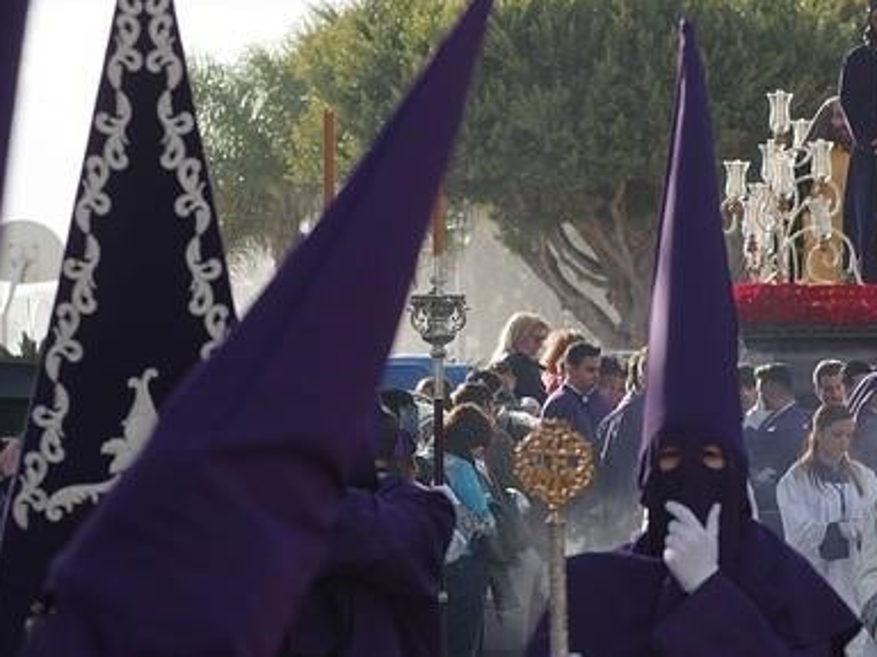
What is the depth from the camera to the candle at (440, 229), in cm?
1072.7
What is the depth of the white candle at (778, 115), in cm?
1830.5
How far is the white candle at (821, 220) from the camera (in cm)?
1787.5
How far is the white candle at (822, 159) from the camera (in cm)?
1790.6
